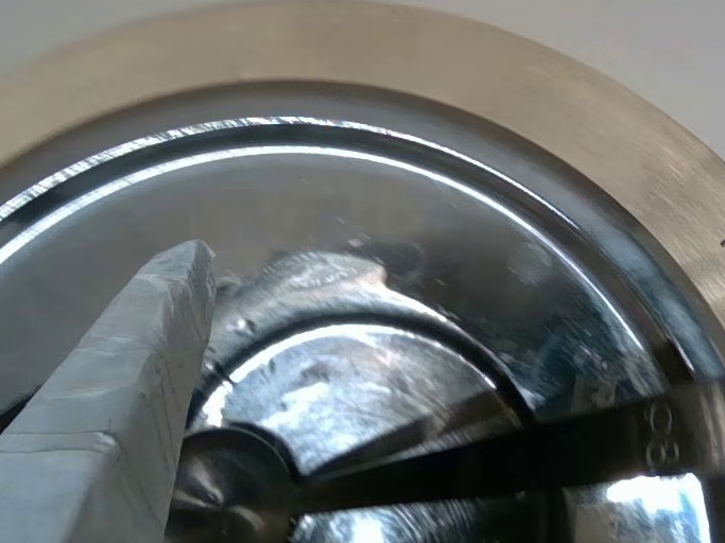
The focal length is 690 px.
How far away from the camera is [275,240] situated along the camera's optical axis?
17.5 cm

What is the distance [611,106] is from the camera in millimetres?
177

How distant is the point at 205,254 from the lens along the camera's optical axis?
0.124 metres

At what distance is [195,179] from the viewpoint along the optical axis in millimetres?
179

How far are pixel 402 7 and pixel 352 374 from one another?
0.100 m

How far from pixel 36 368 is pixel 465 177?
113 millimetres

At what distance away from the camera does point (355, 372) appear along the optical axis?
0.165 metres

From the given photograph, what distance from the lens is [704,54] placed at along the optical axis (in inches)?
7.17

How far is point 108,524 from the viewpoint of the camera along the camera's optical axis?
7.7 centimetres

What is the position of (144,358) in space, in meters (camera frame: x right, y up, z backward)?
(-0.028, -0.012, -0.093)

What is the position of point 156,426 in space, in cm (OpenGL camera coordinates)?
(-2.7, -2.1, -9.3)

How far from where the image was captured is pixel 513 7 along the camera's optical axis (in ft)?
0.621

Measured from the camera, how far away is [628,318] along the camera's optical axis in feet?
0.536

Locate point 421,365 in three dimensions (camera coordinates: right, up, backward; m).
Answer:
(0.015, -0.023, -0.165)

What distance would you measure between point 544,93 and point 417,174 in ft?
0.132

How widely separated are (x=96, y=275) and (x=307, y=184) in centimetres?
5.6

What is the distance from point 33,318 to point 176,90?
0.066m

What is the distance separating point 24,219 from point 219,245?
1.85 inches
